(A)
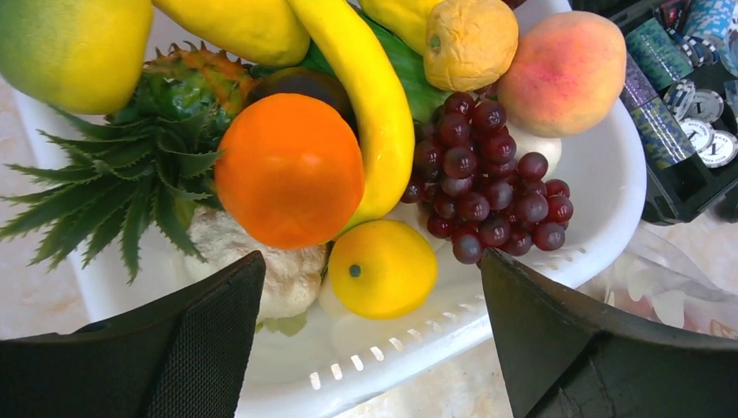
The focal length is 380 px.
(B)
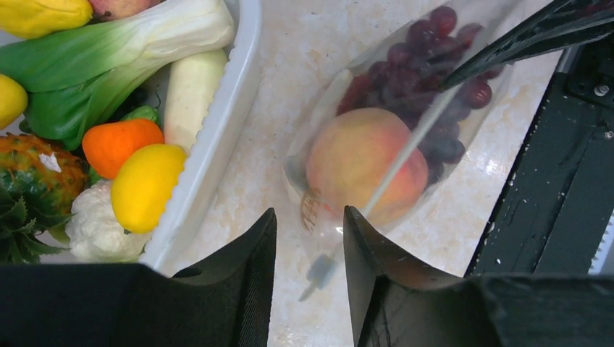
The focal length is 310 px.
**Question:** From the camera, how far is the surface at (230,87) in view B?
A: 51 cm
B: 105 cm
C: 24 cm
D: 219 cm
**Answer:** C

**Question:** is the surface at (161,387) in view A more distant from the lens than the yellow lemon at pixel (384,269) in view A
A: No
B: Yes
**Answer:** A

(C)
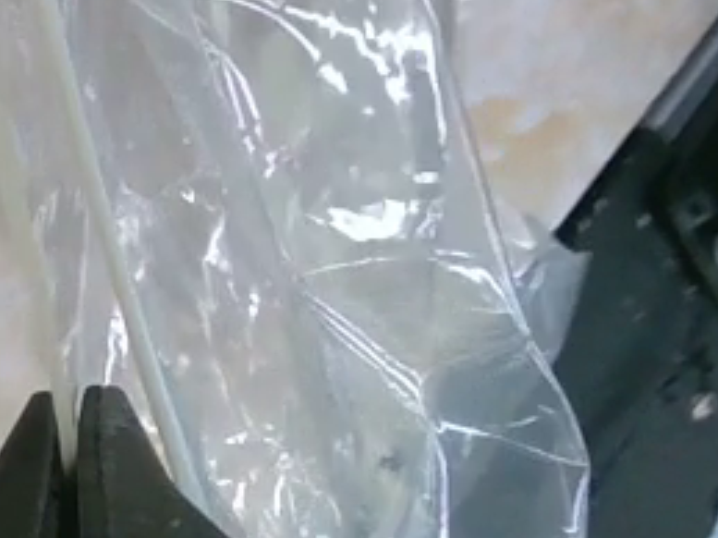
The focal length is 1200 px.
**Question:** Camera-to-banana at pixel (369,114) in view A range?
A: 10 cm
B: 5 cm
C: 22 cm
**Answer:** C

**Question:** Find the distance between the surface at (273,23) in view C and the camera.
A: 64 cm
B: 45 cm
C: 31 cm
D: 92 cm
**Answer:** C

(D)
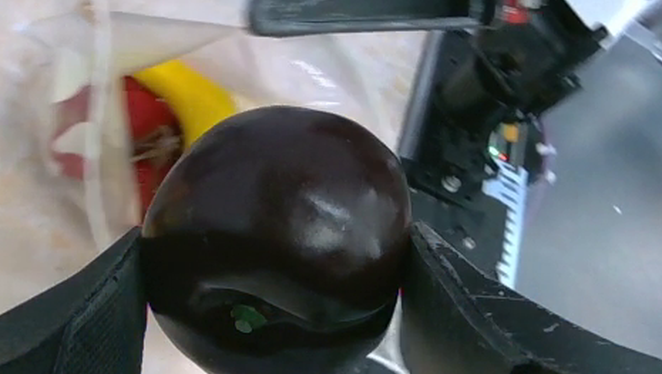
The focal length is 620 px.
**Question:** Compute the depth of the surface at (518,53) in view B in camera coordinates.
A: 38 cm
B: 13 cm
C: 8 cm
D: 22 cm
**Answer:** B

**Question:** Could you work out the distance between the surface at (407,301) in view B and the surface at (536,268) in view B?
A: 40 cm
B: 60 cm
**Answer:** A

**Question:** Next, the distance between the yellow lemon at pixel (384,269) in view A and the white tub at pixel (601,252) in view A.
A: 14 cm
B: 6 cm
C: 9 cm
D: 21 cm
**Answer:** A

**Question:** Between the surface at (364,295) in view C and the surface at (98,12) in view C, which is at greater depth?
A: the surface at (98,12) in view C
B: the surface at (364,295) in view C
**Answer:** B

